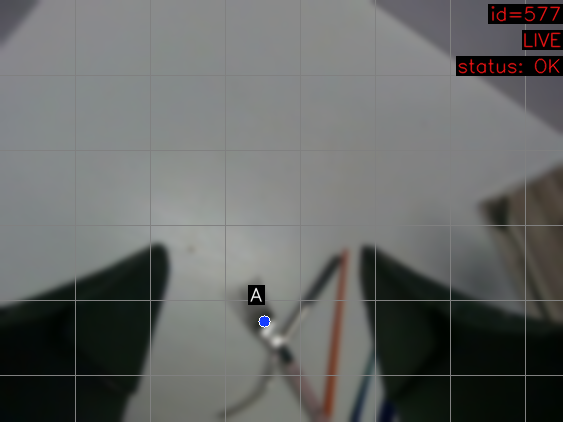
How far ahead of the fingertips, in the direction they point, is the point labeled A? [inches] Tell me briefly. 2.4 inches from the fingertips.
